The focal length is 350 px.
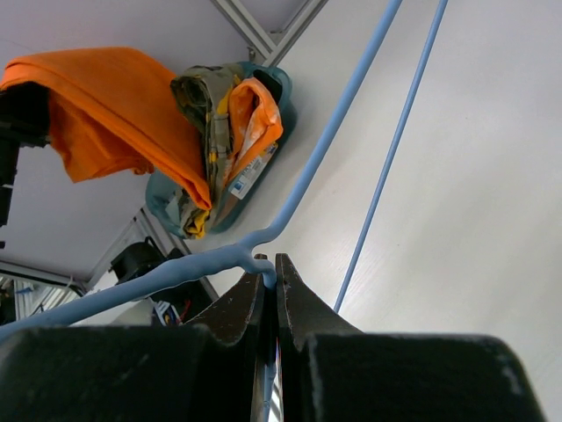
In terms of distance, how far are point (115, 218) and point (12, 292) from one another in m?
0.57

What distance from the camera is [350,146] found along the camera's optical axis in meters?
0.59

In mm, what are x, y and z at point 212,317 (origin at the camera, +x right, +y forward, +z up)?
(-16, 81, -24)

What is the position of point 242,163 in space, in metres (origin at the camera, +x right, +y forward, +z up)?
(-0.063, 0.571, 0.084)

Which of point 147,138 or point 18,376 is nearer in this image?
point 18,376

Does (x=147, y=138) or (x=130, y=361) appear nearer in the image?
(x=130, y=361)

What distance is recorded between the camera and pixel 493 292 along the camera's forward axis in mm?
393

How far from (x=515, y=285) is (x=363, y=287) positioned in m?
0.18

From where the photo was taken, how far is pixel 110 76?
0.49 m

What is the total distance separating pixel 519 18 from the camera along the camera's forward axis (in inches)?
19.68

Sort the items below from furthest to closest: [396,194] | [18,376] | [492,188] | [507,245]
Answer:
[396,194] > [492,188] > [507,245] > [18,376]

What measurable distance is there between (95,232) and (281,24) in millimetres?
673

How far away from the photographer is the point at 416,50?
1.912 ft

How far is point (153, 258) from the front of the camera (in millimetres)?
582

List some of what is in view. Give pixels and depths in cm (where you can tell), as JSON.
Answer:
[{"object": "teal basin", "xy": [167, 198], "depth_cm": 75.7}, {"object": "hanger", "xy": [324, 141]}, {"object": "trousers", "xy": [105, 114], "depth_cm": 44.1}]

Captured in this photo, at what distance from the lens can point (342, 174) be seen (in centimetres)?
57.3

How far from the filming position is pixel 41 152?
2.223ft

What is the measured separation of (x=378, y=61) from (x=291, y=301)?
2.066 ft
